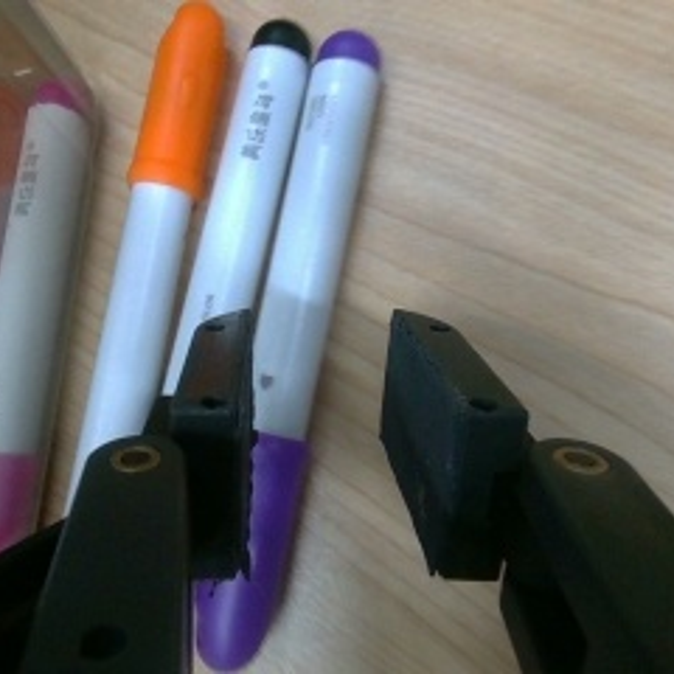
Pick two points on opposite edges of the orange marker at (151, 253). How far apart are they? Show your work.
Physical size ≈ 1.4 cm
Endpoints: (120, 247), (181, 259)
Apparent size = √((181 − 120)² + (259 − 247)²) = 62 px
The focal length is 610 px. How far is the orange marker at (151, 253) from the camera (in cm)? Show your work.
Distance from the camera = focal length × physical size ÷ apparent size = 610 × 1.4 ÷ 62 = 13.8 cm
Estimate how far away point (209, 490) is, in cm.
7.7
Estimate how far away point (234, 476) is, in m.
0.077
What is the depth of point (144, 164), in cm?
13.8
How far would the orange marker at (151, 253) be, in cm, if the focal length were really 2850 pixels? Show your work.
Distance from the camera = focal length × physical size ÷ apparent size = 2850 × 1.4 ÷ 62 = 64.4 cm
